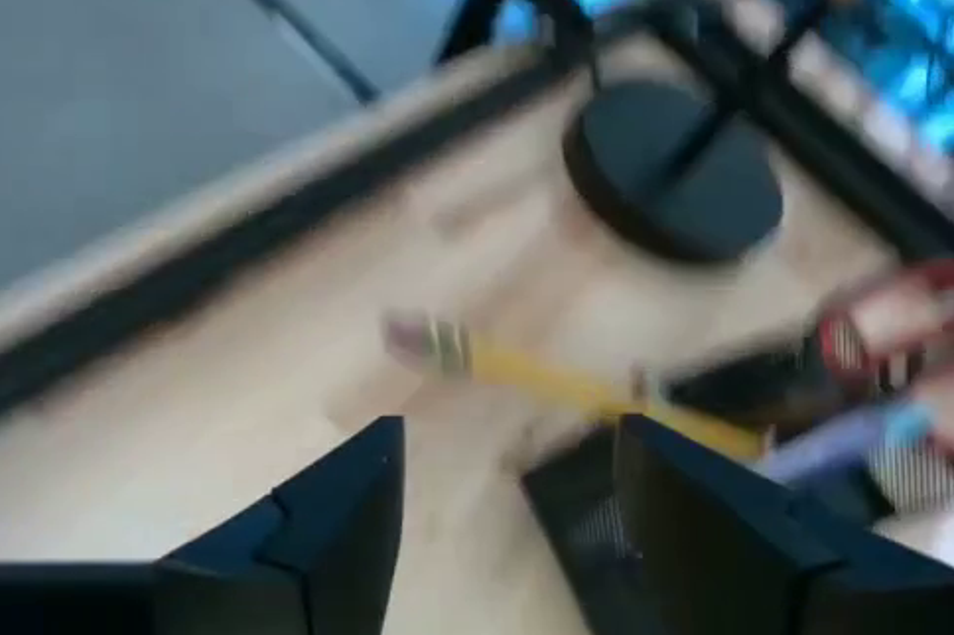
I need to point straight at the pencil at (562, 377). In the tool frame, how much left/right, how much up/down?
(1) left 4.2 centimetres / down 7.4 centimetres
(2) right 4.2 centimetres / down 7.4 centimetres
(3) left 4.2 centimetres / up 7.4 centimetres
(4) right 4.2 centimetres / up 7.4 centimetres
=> 2
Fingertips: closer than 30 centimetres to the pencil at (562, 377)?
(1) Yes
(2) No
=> 1
